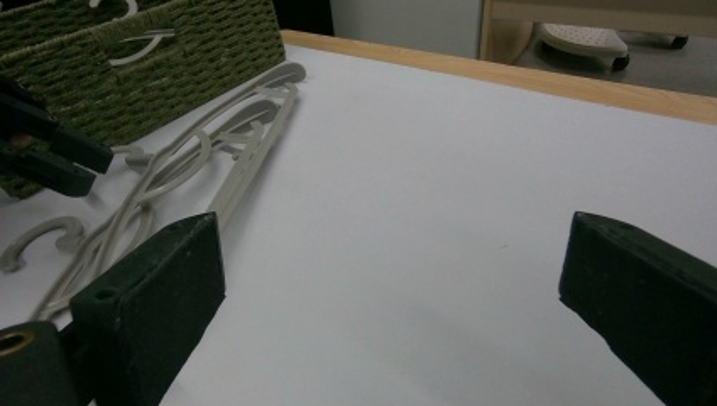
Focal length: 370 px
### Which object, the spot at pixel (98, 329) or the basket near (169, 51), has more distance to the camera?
the basket near (169, 51)

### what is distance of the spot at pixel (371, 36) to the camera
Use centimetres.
166.7 cm

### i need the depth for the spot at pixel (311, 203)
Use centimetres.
31.5 cm

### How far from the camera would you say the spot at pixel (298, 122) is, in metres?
0.417 m

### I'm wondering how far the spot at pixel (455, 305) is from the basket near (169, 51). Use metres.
0.421 m

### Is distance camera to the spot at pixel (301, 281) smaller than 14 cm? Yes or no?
no

